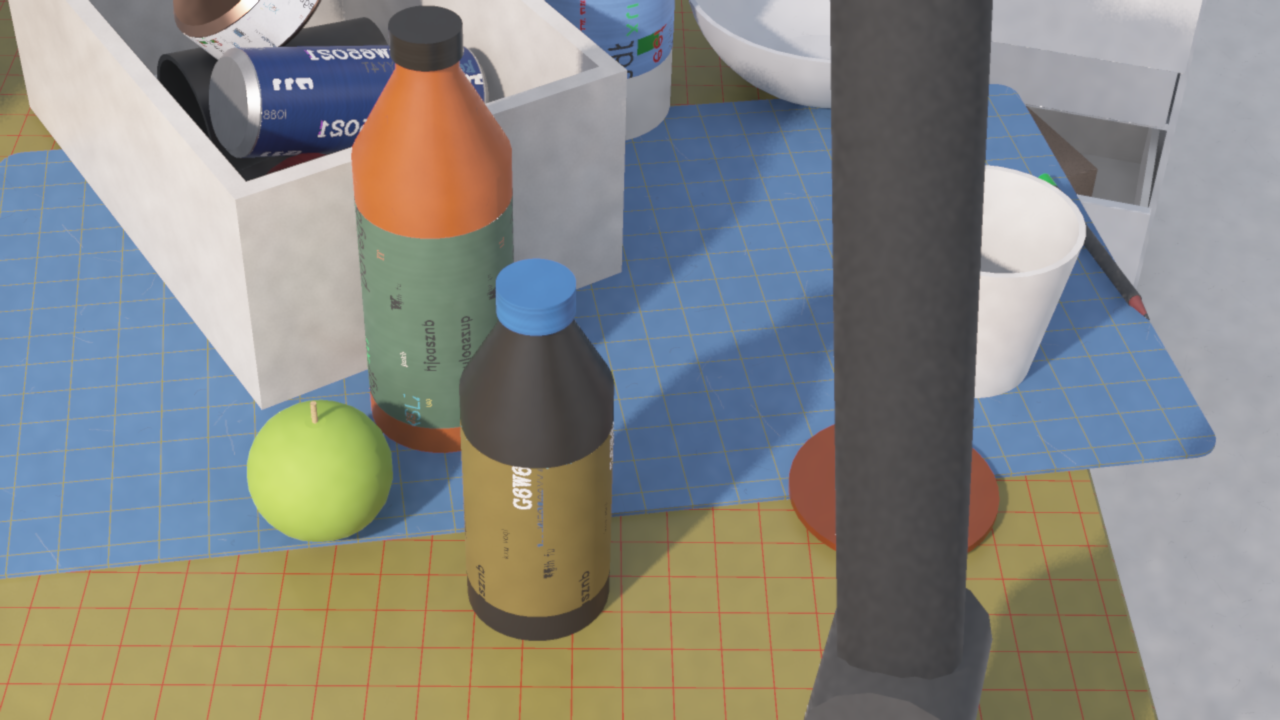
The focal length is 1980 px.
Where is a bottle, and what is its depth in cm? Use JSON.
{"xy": [428, 229], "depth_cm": 82.0}
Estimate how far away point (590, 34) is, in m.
1.051
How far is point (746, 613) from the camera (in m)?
0.835
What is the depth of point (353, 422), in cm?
83.6
